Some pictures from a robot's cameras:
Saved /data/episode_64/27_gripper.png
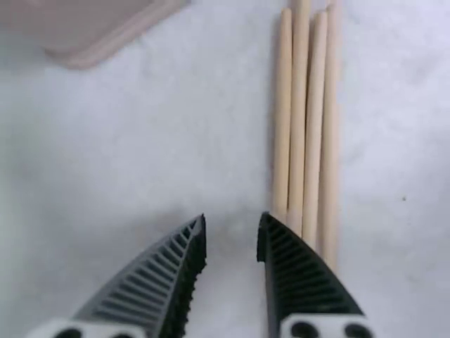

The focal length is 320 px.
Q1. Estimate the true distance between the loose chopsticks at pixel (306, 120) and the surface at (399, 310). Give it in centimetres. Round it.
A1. ~10 centimetres

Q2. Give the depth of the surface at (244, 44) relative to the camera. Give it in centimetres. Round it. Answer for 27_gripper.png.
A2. ~13 centimetres

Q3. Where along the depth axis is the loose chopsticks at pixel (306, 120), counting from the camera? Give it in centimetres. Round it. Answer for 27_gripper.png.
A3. ~13 centimetres

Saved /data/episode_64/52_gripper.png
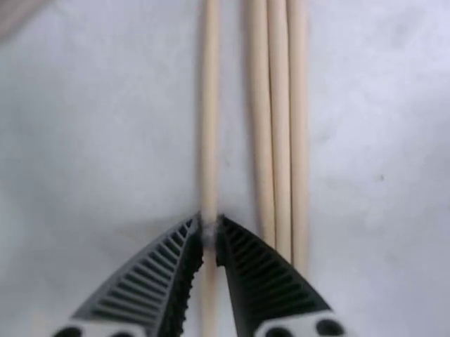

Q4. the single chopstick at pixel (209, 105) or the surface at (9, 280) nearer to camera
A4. the single chopstick at pixel (209, 105)

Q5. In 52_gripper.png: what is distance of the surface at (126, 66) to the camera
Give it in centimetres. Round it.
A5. ~12 centimetres

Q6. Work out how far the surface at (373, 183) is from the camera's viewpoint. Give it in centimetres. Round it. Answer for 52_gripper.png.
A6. ~12 centimetres

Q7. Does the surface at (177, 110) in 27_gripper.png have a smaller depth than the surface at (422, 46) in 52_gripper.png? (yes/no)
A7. no

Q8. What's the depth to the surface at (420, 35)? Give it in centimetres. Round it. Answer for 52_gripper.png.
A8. ~11 centimetres

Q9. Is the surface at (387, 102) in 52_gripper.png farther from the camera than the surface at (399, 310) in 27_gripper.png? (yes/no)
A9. no

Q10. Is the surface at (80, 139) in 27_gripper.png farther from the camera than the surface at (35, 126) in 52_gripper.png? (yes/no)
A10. yes

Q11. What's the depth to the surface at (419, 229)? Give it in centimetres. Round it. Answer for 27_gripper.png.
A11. ~14 centimetres

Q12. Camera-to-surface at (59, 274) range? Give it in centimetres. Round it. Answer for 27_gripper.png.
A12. ~16 centimetres

